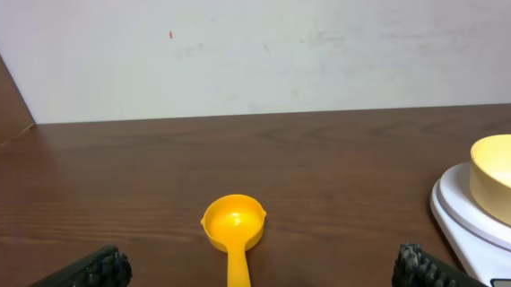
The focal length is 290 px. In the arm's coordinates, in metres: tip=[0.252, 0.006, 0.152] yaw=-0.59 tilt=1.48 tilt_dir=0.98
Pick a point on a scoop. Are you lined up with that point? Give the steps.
Scoop: pixel (235, 215)
Going straight down, the gripper lands: below the picture
Gap right in the picture: about -0.040 m
Gap up in the picture: about 0.189 m
Picture right, in the arm's axes = (cos(yaw), sin(yaw)) = (cos(-0.59), sin(-0.59)) = (0.831, -0.556)
Picture up, in the arm's axes = (-sin(yaw), cos(yaw)) = (0.556, 0.831)
Move = gap right * picture right + gap up * picture up = -0.040 * (0.831, -0.556) + 0.189 * (0.556, 0.831) = (0.072, 0.179) m
Target = tip + move = (0.252, 0.006) + (0.072, 0.179) = (0.324, 0.185) m
Length of the move = sqrt(0.072^2 + 0.179^2) = 0.193 m
Lined up (within 0.02 m)? 0.193 >= 0.02, so no
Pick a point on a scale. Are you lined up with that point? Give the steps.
Scale: pixel (501, 252)
Going straight down, the gripper lands: below the picture
Gap right in the picture: about 0.202 m
Gap up in the picture: about 0.110 m
Picture right, in the arm's axes = (cos(yaw), sin(yaw)) = (cos(-0.59), sin(-0.59)) = (0.831, -0.556)
Picture up, in the arm's axes = (-sin(yaw), cos(yaw)) = (0.556, 0.831)
Move = gap right * picture right + gap up * picture up = 0.202 * (0.831, -0.556) + 0.110 * (0.556, 0.831) = (0.229, -0.021) m
Target = tip + move = (0.252, 0.006) + (0.229, -0.021) = (0.481, -0.015) m
Length of the move = sqrt(0.229^2 + (-0.021)^2) = 0.230 m
Lined up (within 0.02 m)? 0.230 >= 0.02, so no
